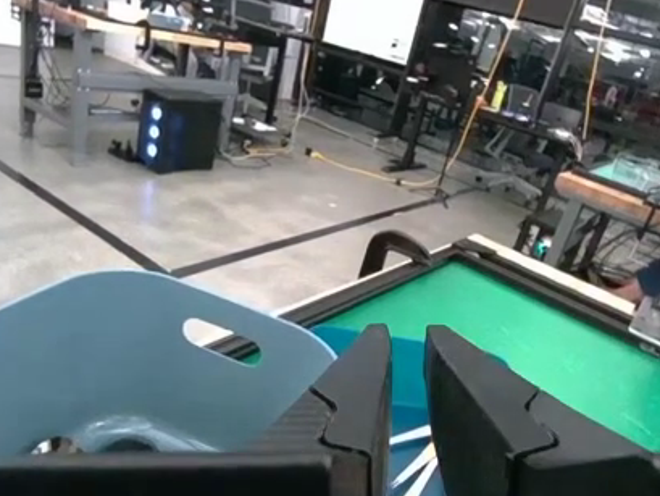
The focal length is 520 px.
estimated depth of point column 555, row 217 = 8.7 feet.
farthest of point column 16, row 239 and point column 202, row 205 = Point column 202, row 205.
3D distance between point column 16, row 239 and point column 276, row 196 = 4.9 feet.
